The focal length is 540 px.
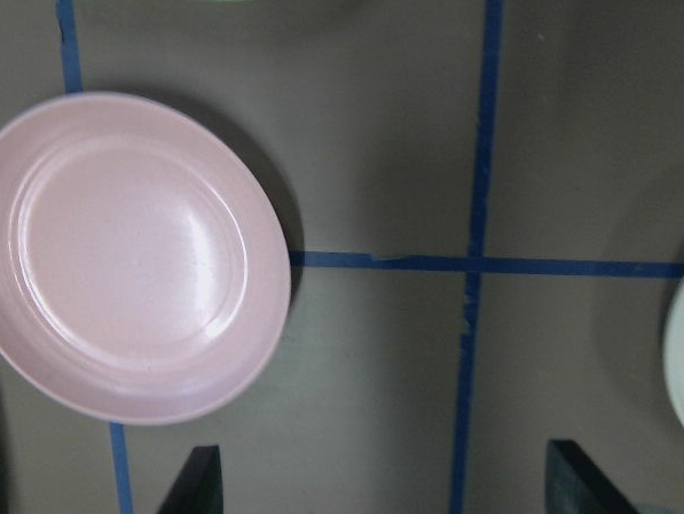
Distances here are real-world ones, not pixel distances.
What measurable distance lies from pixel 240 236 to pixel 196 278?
0.045m

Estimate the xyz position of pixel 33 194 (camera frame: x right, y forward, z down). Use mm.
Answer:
(-205, 356, -41)

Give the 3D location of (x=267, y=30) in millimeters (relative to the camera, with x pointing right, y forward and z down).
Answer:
(-45, 322, -136)

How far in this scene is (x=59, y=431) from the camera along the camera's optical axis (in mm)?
427

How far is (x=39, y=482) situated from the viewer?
1.456 ft

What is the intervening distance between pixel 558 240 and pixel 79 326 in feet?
1.115

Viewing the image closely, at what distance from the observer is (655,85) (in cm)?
32.2

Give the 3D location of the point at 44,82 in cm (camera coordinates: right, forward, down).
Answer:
(-18.7, 33.8, -11.0)

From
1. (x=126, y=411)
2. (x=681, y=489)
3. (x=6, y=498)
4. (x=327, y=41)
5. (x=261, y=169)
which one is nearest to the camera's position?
(x=327, y=41)

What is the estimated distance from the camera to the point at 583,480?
0.121 metres

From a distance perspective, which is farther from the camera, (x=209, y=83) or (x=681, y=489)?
(x=681, y=489)

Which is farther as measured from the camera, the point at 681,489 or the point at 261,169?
the point at 681,489

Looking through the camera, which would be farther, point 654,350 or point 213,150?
point 654,350

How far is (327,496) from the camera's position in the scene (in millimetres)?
434

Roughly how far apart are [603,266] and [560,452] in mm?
261

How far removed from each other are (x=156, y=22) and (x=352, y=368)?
10.35 inches

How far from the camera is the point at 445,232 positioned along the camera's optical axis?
14.06 inches

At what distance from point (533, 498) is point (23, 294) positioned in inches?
16.28

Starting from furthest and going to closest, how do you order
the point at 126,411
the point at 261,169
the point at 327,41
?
the point at 126,411
the point at 261,169
the point at 327,41

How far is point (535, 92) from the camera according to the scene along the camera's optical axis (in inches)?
12.86

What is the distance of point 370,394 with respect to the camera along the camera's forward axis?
0.400 m

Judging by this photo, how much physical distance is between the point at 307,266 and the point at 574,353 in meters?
0.200

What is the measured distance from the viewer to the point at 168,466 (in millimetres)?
433
